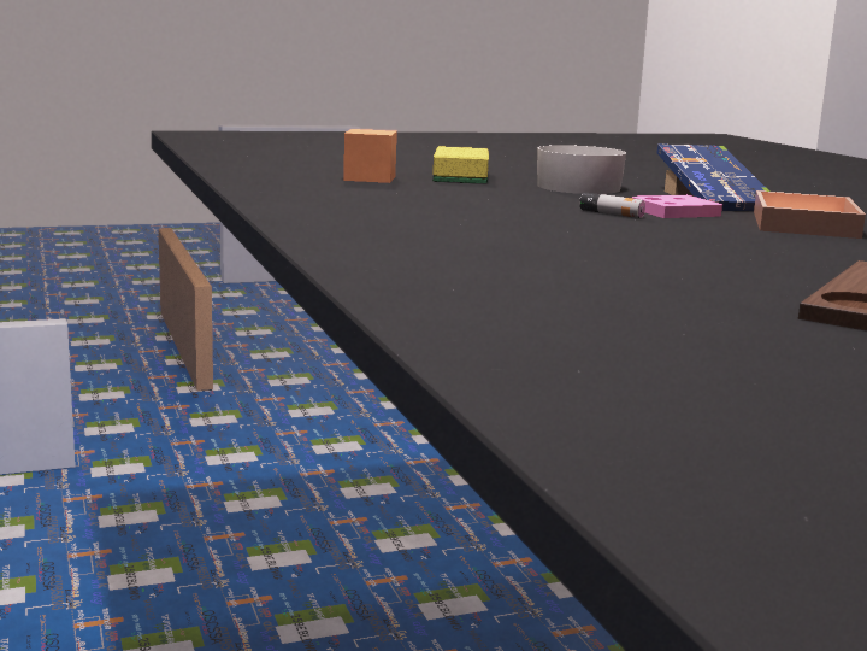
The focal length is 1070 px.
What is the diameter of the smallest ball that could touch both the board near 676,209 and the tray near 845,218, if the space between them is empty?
about 3.5 cm
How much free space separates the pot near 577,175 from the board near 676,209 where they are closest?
about 9.1 cm
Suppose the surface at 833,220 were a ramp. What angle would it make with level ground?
about 90 degrees
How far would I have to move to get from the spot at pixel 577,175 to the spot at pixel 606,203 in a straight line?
about 13.7 cm
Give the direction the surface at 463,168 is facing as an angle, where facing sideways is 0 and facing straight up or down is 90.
about 0 degrees
